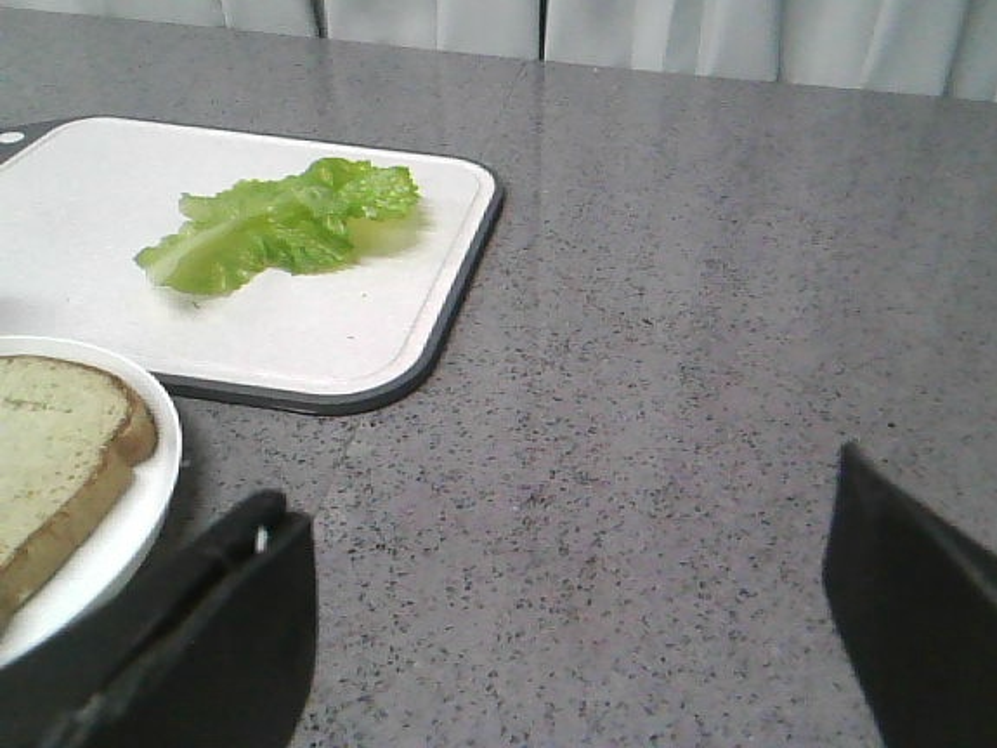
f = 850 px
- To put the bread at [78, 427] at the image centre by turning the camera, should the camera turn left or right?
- Left.
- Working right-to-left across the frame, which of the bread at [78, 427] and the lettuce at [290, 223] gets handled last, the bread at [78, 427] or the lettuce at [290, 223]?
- The bread.
